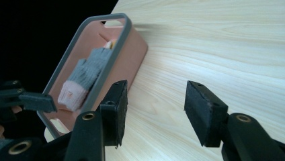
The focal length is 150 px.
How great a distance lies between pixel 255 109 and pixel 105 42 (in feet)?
1.289

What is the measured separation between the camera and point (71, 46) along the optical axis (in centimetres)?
38.2

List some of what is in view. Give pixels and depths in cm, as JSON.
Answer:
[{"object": "pink cuff", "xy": [73, 94], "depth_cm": 30.1}, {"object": "bin", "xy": [132, 54], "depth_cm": 30.2}]

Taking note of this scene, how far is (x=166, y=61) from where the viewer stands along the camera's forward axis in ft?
0.969

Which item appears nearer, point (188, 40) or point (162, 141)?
point (162, 141)

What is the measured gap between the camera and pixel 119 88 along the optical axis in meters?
0.090

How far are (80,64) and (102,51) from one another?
6.2cm

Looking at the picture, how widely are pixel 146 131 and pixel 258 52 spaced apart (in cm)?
21.4

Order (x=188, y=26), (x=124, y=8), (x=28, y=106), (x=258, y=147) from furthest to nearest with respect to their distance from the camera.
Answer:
(x=124, y=8) > (x=188, y=26) > (x=28, y=106) > (x=258, y=147)

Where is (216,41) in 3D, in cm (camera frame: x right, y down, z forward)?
(12.9, -6.9, 25.0)

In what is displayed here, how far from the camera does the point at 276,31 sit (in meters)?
0.204

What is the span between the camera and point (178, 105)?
0.248m

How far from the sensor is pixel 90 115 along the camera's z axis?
7.3cm

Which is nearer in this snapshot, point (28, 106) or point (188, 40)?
point (28, 106)

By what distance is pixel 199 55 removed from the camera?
0.260 m

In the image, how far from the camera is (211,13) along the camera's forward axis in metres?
0.274

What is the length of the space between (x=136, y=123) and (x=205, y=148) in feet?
0.419

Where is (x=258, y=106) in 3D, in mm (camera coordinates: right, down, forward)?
(150, 33, 185)
